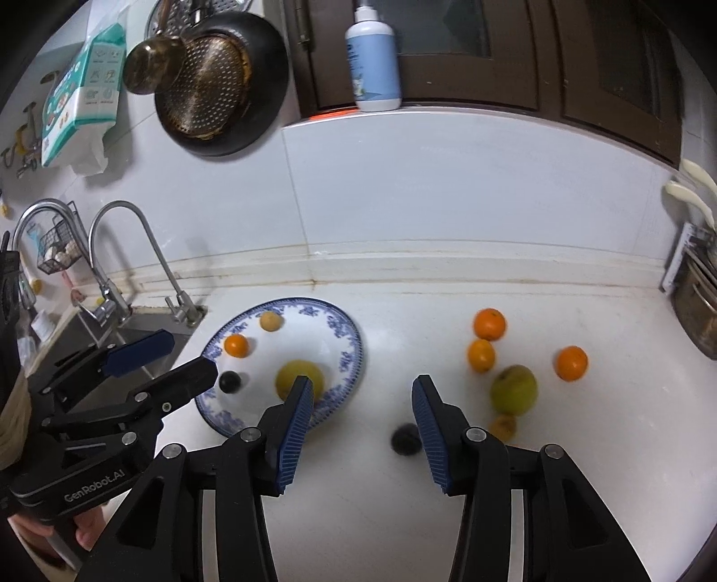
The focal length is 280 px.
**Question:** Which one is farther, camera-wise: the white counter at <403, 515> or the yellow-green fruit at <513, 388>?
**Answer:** yellow-green fruit

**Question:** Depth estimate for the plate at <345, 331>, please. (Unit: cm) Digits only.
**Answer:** 33.5

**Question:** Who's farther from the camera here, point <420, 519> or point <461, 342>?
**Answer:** point <461, 342>

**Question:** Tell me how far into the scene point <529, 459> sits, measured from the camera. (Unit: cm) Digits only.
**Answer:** 6.5

